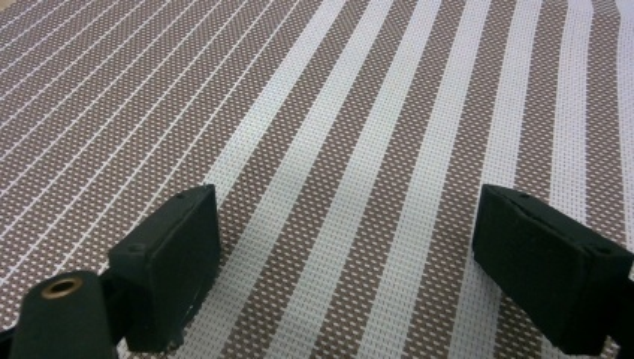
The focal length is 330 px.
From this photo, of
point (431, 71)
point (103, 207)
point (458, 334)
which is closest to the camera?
point (458, 334)

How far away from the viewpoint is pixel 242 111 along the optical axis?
5.16 inches

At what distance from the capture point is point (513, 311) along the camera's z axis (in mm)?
88

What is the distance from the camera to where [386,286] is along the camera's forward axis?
0.096 metres

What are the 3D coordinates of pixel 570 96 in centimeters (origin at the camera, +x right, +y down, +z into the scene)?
(10.4, -3.4, 13.2)

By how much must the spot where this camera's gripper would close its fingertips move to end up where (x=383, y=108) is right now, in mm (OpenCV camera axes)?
(18, -35, 18)

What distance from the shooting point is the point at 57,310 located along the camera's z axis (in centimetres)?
4.9

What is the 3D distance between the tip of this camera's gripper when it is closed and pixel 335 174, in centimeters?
0.9

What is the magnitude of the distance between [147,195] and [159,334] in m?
0.064

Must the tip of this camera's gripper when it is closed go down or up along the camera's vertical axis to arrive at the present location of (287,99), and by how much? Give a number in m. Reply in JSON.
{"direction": "up", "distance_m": 0.039}

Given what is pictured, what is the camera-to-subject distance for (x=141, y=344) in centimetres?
6.1

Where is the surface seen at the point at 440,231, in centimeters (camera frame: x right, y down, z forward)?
(4.0, 1.7, 10.4)

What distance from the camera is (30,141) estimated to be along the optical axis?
0.125 m

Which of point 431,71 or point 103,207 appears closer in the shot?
point 103,207

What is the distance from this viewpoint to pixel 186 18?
16.2 cm

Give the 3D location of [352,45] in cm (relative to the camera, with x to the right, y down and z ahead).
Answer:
(1.6, -6.2, 14.9)

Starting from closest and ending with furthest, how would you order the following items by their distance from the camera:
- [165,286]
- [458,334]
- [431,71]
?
[165,286], [458,334], [431,71]

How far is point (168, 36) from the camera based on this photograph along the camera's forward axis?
6.12 inches

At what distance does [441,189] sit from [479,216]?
0.028 metres

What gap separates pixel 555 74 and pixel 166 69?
0.169 m

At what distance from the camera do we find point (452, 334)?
89 mm

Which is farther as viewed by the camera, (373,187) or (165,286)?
(373,187)

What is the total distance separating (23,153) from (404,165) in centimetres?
14.3

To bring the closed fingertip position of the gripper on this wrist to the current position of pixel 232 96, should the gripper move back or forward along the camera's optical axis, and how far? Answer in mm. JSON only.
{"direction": "forward", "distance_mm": 23}

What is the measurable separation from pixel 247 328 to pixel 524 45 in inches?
6.45

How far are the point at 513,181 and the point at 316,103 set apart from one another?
0.078 metres

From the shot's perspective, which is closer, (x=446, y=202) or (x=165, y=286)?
(x=165, y=286)
